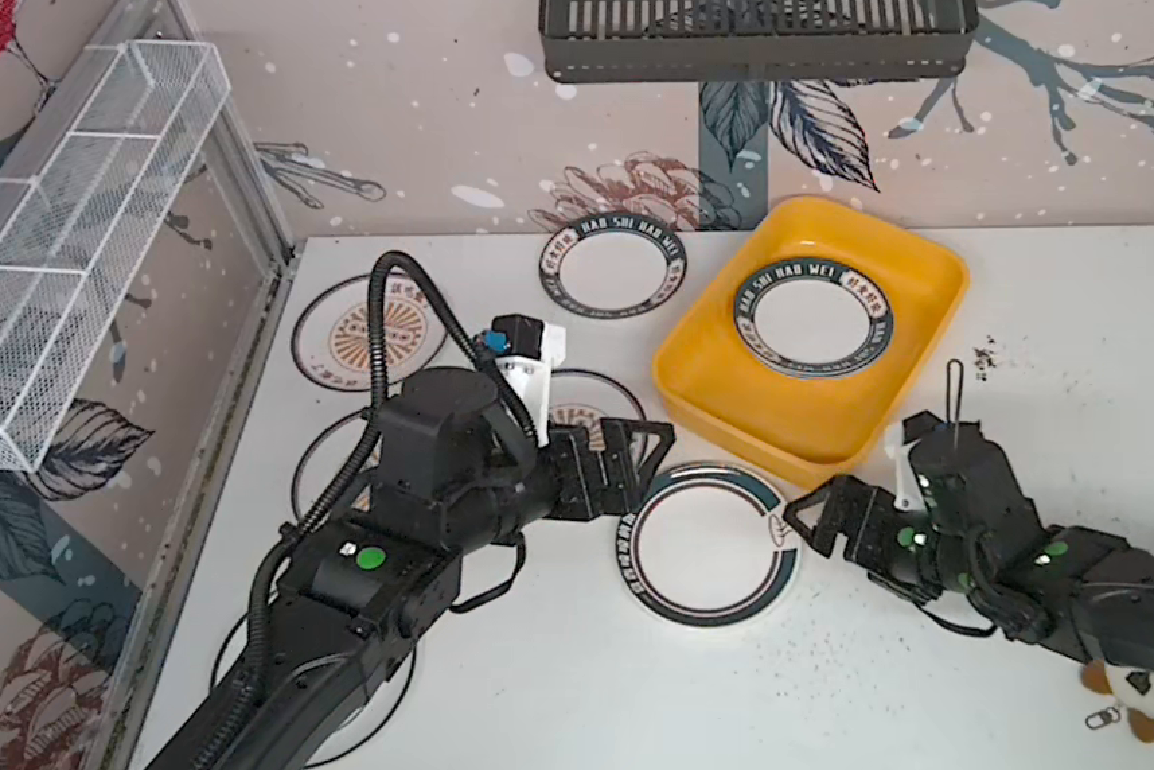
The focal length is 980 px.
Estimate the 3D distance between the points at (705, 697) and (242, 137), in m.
0.811
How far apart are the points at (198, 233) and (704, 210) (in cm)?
59.1
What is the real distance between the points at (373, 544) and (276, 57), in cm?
71.1
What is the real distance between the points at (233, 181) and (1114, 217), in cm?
108.1
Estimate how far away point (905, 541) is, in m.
0.759
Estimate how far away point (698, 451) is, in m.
1.027
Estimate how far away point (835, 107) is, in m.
1.139
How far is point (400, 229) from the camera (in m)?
1.247
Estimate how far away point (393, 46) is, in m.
1.061
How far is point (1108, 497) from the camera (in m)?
0.982
